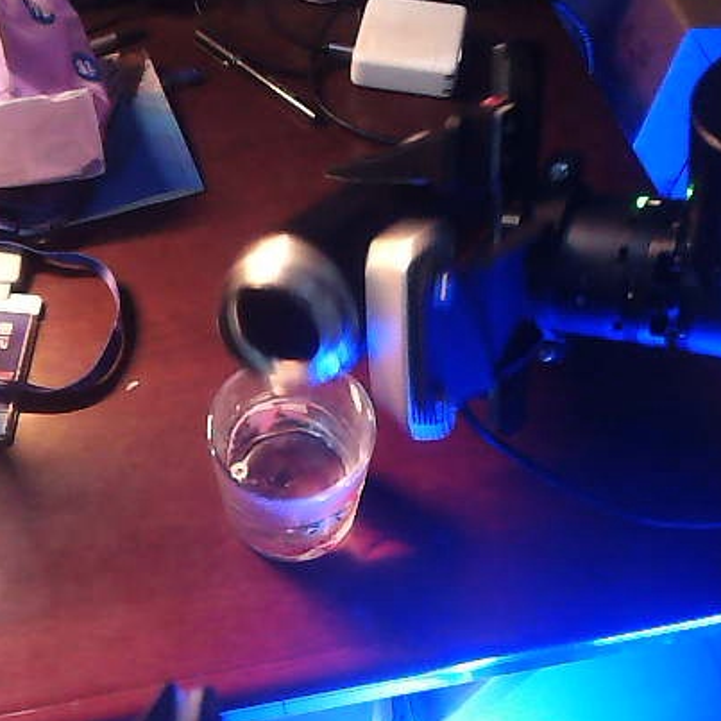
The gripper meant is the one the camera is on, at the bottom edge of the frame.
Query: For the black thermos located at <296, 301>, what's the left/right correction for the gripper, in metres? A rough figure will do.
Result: That's 0.02m to the right.
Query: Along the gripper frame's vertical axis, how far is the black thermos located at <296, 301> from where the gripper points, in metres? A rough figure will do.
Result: You'd move 0.04m down.
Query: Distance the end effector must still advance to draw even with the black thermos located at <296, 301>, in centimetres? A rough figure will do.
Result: 21cm more.
